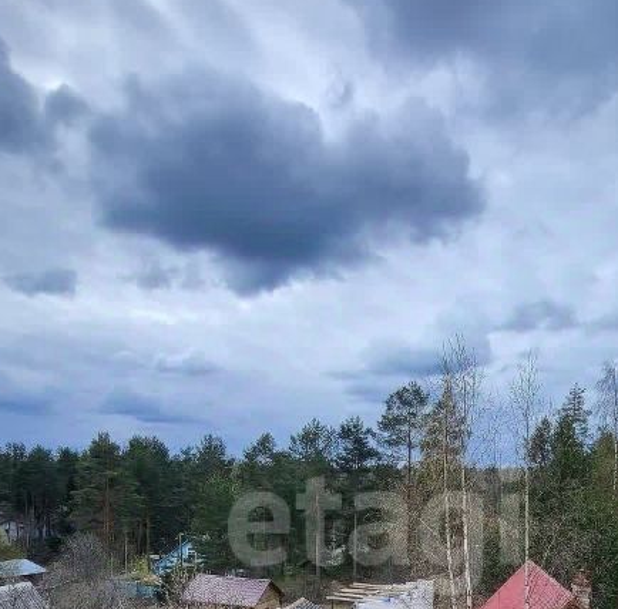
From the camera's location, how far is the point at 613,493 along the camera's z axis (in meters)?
27.6

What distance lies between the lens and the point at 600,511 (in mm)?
23710

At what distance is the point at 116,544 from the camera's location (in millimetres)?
46005

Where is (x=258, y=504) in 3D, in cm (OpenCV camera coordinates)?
(-295, 1214, 3814)

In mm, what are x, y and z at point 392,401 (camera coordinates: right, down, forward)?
(4977, 5906, 37276)

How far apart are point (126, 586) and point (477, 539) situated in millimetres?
22621

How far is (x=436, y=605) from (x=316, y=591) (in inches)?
457

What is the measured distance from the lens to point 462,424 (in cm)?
1288

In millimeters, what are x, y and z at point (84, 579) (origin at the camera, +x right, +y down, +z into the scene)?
(-10842, 13586, 31672)

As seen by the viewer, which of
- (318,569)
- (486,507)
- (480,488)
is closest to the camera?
(480,488)

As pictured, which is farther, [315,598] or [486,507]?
[315,598]

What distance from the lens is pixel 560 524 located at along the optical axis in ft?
42.8

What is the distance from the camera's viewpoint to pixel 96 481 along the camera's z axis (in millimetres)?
44741

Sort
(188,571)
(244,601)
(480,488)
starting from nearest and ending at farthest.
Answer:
(480,488)
(188,571)
(244,601)

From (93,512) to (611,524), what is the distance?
34.7 meters

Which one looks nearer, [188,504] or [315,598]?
[315,598]

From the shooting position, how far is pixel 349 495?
124 feet

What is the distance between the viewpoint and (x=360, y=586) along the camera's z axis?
31.3 metres

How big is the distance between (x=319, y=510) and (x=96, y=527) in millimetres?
17764

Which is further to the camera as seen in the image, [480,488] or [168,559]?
[168,559]

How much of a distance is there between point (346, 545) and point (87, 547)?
1511 centimetres

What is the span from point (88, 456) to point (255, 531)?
49.2ft

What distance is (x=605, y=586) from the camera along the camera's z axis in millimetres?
23673
